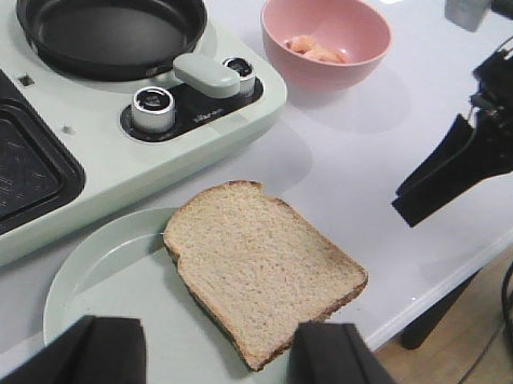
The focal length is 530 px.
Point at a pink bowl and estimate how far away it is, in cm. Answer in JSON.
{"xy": [348, 27], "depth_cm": 58.1}
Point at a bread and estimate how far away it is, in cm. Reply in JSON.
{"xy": [259, 269], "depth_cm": 38.5}
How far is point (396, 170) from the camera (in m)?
0.507
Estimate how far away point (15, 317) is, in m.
0.374
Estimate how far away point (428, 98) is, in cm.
57.8
